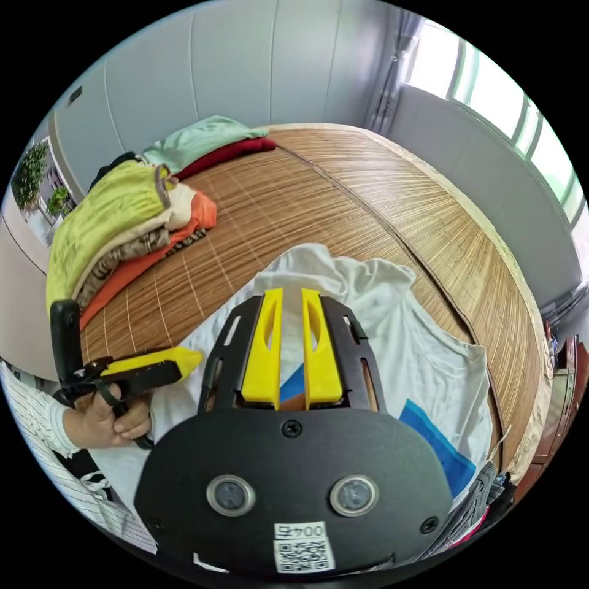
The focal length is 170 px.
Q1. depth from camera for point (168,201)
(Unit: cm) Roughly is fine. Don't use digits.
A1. Twenty-one centimetres.

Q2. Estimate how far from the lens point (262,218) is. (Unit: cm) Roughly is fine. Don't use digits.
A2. Thirty-one centimetres.

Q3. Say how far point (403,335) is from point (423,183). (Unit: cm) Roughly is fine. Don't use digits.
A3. Seventy-one centimetres.

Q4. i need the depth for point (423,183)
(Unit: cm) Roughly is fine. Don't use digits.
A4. Fifty-one centimetres.

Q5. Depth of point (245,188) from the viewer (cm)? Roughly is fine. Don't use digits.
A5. Thirty-five centimetres.

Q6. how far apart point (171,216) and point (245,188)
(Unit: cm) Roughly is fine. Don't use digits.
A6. Twenty centimetres.

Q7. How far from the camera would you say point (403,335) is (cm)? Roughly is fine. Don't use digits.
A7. Twenty-five centimetres.

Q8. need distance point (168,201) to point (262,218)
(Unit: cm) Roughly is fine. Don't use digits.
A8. Eighteen centimetres.

